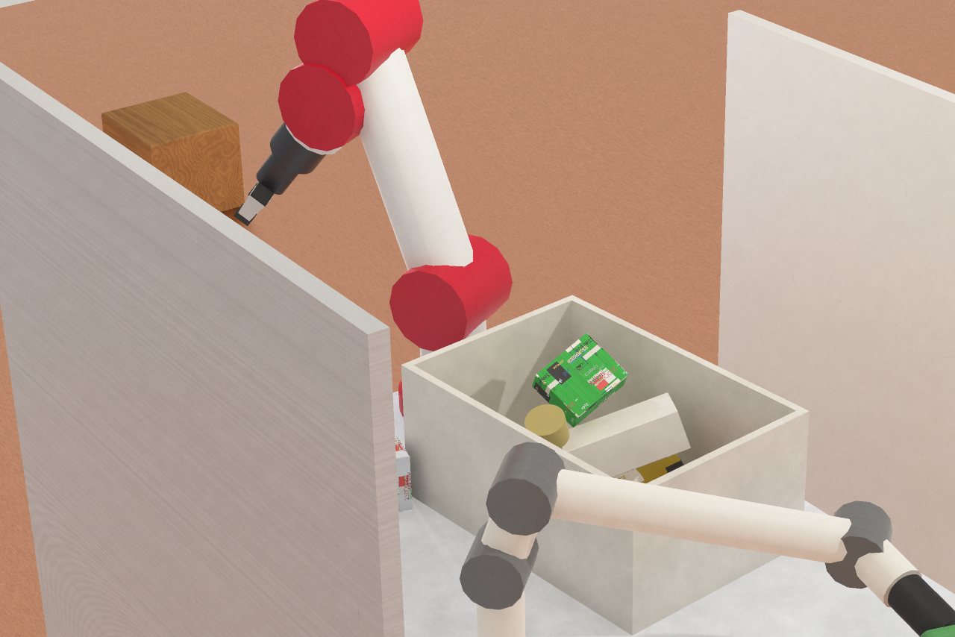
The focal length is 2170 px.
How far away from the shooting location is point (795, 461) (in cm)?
234.9

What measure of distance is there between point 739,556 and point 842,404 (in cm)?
59.3

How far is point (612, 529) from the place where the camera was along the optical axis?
223.4 centimetres

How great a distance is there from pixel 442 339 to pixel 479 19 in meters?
4.154

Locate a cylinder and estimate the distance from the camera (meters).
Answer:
[548,424], 2.400 meters

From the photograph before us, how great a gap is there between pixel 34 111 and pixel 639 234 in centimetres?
320.5

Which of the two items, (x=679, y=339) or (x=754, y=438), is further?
(x=679, y=339)

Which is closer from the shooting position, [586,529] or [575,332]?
[586,529]

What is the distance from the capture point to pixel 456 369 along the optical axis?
8.193 ft

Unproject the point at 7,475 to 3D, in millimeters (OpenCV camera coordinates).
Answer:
(-930, 311, 4299)

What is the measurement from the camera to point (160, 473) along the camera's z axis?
2123 millimetres

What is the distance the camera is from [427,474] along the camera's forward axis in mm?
2479

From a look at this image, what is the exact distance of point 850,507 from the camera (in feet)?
7.143

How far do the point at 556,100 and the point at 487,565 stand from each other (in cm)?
409.5

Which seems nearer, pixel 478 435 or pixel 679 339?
pixel 478 435

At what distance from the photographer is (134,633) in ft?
7.611

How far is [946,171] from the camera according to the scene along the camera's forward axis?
259.3 centimetres

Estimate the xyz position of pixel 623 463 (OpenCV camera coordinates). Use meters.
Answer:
(0.161, 0.160, 2.392)
